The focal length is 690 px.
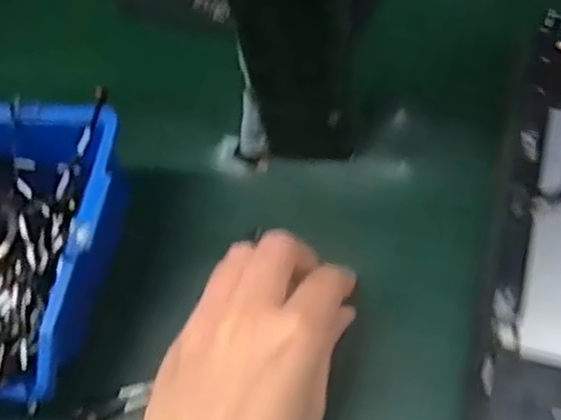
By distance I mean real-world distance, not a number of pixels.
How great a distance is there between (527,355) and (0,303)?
223 mm

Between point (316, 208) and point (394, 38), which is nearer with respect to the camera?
point (316, 208)

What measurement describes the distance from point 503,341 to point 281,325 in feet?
0.322

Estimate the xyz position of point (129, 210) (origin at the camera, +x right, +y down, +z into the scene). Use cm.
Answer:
(-7.2, 0.0, 35.9)

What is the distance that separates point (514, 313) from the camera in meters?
0.290

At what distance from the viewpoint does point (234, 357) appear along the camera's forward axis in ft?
0.850

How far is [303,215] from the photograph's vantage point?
0.354m

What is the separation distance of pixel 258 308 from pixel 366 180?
114 millimetres

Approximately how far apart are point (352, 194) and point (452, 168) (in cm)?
5.3

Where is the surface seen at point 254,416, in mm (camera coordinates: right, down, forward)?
(-8, 73, 254)

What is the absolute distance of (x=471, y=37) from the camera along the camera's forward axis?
40.0cm

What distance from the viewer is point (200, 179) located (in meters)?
0.366

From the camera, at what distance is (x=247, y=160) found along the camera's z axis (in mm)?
378

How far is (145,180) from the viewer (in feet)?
1.188

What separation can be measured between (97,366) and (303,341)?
12.0 centimetres

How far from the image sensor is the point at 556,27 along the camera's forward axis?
13.93 inches

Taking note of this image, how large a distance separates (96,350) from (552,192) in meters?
0.225

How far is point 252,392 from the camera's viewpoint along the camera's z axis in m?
0.256

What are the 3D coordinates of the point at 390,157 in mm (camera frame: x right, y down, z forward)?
(58, -28, 358)
